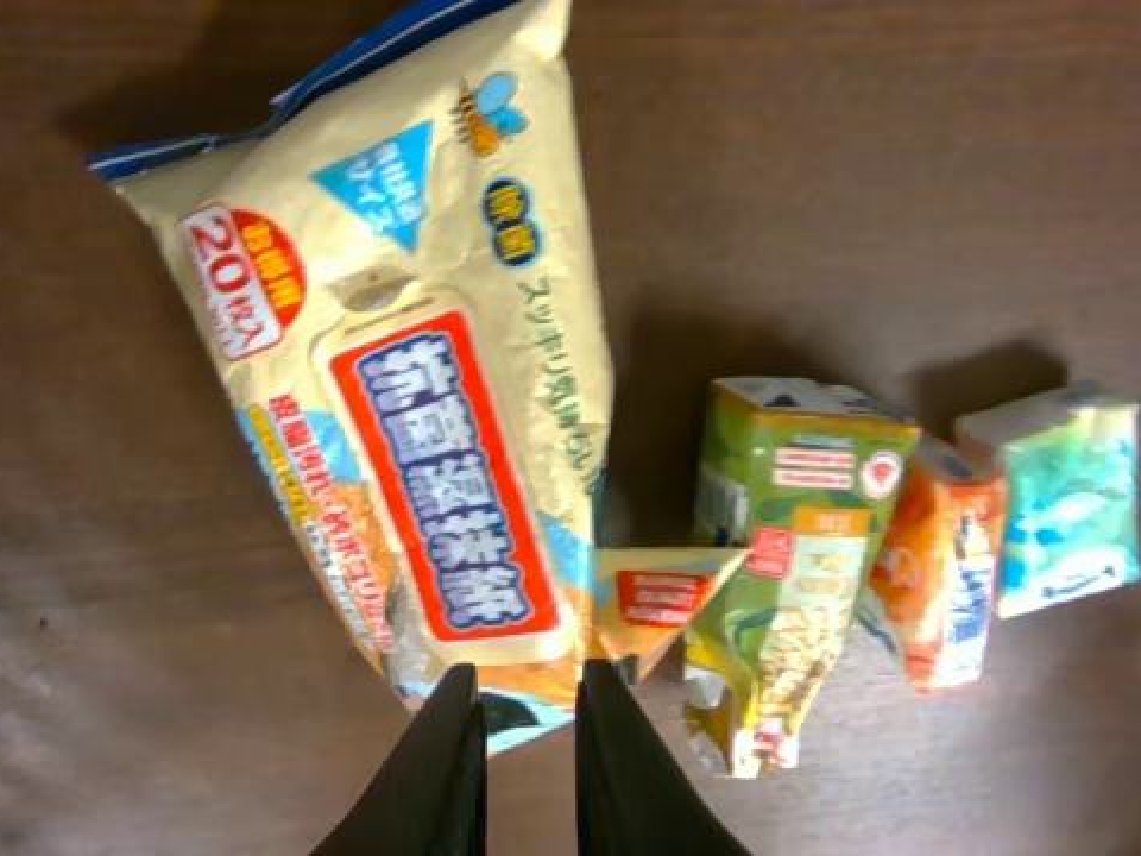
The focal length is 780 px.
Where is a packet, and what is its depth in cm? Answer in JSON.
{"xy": [807, 448], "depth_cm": 23.9}
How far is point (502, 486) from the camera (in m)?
0.204
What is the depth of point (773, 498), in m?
0.243
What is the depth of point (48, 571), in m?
0.264
